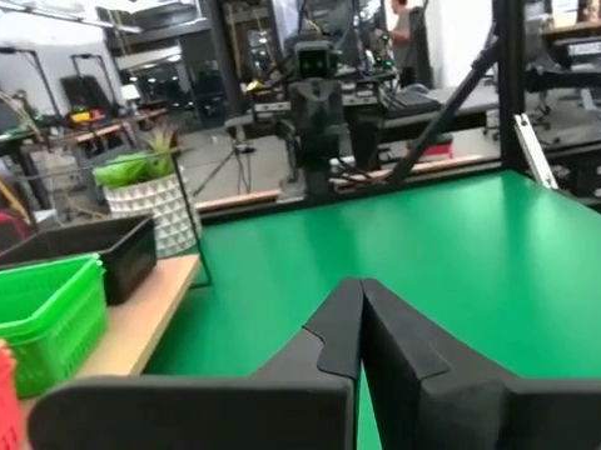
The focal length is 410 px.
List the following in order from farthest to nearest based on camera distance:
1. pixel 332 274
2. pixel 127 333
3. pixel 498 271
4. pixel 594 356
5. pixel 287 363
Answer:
pixel 332 274, pixel 498 271, pixel 127 333, pixel 594 356, pixel 287 363

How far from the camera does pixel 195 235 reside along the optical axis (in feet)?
1.741

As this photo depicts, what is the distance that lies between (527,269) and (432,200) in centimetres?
26.4

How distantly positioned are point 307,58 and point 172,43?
163.15 inches

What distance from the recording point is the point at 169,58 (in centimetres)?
419.3

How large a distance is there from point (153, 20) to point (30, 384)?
4.550 metres

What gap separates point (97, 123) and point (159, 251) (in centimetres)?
391.6

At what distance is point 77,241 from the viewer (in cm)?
52.3

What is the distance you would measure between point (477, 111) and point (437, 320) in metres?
0.858

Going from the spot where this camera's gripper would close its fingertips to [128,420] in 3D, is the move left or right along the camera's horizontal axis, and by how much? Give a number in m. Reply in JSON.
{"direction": "left", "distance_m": 0.031}

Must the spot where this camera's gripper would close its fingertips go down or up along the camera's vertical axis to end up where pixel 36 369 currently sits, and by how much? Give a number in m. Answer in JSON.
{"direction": "down", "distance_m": 0.086}

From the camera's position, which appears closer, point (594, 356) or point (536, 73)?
point (594, 356)

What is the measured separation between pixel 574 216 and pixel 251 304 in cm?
42.9

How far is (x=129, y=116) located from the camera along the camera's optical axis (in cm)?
420.7

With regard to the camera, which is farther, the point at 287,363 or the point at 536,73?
the point at 536,73

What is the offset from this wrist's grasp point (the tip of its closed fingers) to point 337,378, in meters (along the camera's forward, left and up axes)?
(-0.052, 0.010, -0.002)

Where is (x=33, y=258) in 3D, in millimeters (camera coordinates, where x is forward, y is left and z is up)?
(492, 316, -39)

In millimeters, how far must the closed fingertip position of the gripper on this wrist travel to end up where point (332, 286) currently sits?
373

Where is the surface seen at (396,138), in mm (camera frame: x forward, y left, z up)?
(1166, -279, 252)

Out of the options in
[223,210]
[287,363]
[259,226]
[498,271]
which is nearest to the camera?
[287,363]

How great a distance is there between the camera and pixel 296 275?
52.0cm

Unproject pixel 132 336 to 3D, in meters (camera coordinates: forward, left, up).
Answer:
(0.377, 0.154, -0.103)

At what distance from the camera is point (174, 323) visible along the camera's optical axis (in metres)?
0.474

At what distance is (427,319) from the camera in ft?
0.249

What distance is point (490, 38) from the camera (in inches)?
27.83

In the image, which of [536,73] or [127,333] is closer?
[127,333]

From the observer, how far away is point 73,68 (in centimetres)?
403.2
